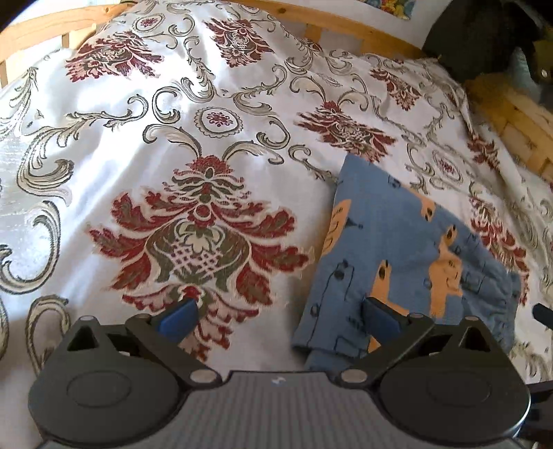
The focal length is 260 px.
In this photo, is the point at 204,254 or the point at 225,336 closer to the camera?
the point at 225,336

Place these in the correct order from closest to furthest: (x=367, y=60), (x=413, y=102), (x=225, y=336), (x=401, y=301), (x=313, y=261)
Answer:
(x=225, y=336)
(x=401, y=301)
(x=313, y=261)
(x=413, y=102)
(x=367, y=60)

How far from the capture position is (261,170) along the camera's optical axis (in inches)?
10.19

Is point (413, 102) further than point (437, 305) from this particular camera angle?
Yes

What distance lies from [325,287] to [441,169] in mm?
369

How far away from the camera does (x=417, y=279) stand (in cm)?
17.9

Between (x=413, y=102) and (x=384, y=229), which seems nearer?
(x=384, y=229)

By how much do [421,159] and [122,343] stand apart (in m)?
0.45

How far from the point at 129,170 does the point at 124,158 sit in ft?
0.04

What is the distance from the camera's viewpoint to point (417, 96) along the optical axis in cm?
47.8

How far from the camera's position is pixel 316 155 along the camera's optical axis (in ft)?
1.01

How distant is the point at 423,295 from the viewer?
17.2 cm

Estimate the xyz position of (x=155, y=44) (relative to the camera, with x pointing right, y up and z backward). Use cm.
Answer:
(-20.2, 31.8, -28.8)

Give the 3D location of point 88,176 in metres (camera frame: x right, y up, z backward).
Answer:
(-0.152, 0.050, -0.157)

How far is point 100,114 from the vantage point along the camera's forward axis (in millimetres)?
183

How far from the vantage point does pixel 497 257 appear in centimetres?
25.2

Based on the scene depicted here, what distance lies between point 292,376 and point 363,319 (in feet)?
0.30

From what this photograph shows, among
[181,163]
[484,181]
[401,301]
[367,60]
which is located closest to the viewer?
[401,301]

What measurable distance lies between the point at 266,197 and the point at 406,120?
438 mm

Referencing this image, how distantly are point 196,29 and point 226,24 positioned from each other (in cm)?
9.1

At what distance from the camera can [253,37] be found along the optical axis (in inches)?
16.29

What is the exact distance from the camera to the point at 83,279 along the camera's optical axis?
0.412 feet

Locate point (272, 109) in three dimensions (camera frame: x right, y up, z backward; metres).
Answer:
(-0.011, 0.201, -0.358)
